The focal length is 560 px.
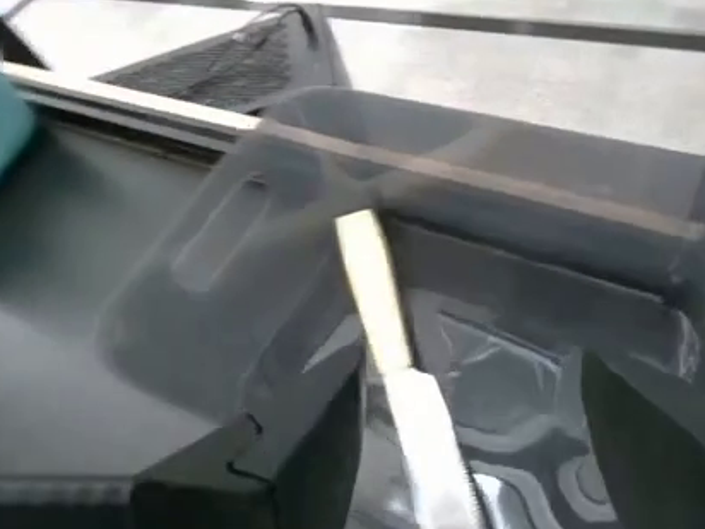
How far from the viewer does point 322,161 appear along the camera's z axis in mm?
265

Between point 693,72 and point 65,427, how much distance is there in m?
1.661

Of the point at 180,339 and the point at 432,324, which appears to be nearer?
the point at 432,324

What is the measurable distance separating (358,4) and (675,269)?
2.112 m

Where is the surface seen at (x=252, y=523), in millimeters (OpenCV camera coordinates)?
(-10, 25, 55)

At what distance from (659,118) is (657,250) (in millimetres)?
1366

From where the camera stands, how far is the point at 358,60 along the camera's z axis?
1886 millimetres

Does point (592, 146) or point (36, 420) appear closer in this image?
point (592, 146)

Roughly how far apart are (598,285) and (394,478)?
0.394ft

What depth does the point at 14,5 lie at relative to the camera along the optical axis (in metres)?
2.959

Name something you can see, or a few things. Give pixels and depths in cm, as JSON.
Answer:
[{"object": "white knife", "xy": [387, 339], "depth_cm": 23.5}, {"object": "grey bin", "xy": [586, 235], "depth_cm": 23.0}]

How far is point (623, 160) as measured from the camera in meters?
0.186

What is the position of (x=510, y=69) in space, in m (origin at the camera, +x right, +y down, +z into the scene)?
(0.478, -0.586, 1.629)

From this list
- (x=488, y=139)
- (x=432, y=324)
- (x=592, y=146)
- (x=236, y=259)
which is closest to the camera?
(x=592, y=146)

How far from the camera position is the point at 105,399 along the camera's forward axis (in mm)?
286

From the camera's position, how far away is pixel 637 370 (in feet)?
0.281

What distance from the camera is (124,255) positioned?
13.51 inches

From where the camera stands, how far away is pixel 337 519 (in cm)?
8.6
